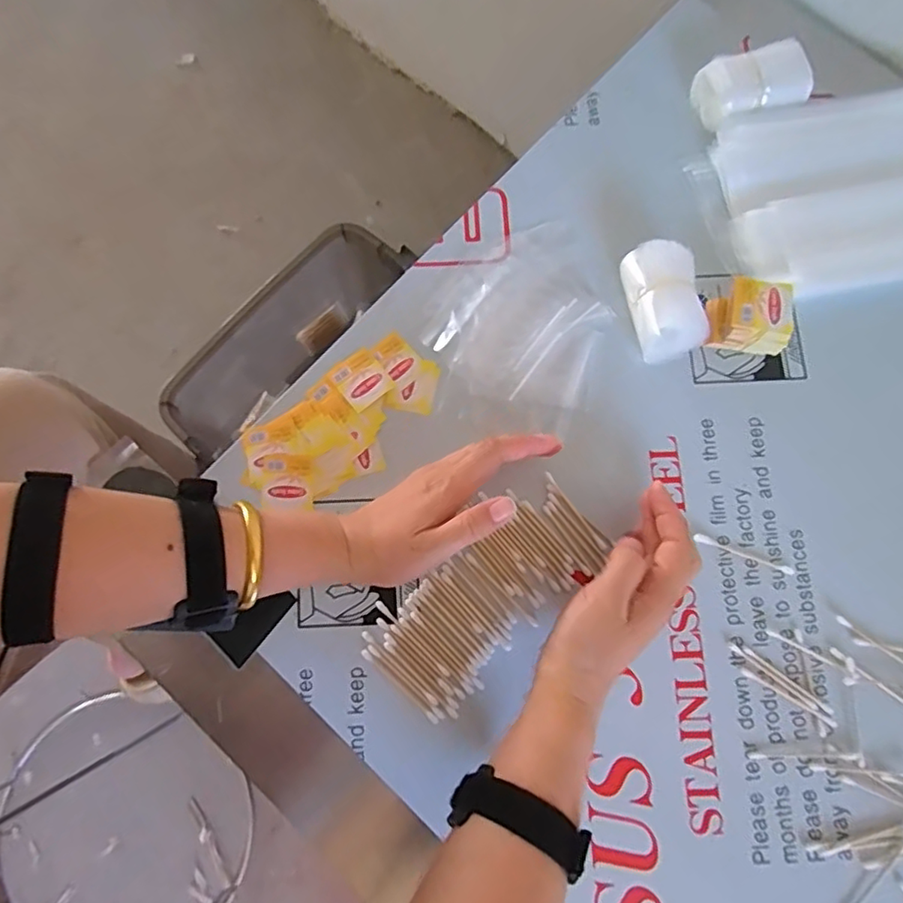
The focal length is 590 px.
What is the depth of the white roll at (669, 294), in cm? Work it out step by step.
Endpoints: (649, 240), (680, 356)
Actual size: about 9.2 cm
Apparent size = sqrt((680 - 649)^2 + (356 - 240)^2) = 120 px
Distance = focal length * actual size / apparent size = 590 * 9.2 / 120 = 45.2 cm
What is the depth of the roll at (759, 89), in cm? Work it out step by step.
Endpoints: (690, 102), (810, 63)
Actual size: about 10.5 cm
Apparent size = sqrt((810 - 690)^2 + (102 - 63)^2) = 126 px
Distance = focal length * actual size / apparent size = 590 * 10.5 / 126 = 49.2 cm
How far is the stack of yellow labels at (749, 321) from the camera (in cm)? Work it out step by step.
Endpoints: (705, 312), (793, 312)
Actual size: about 6.8 cm
Apparent size = 793 - 705 = 88 px
Distance = focal length * actual size / apparent size = 590 * 6.8 / 88 = 45.6 cm
